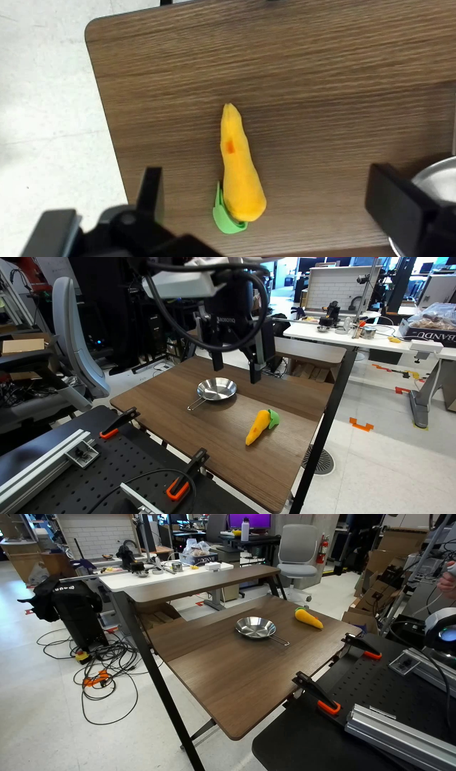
The camera's distance to the surface at (345,155) comes out to 0.393 m.
Seen from the camera, the surface at (157,150) lies at a depth of 0.396 m.
In camera coordinates, the surface at (49,100) has a depth of 1.137 m.
Between the surface at (302,108) and the surface at (7,173), the more distant from the lens is the surface at (7,173).
The distance between the lens and the surface at (448,164) is 0.367 m.
The distance from the camera to the surface at (413,43) is 0.348 m.
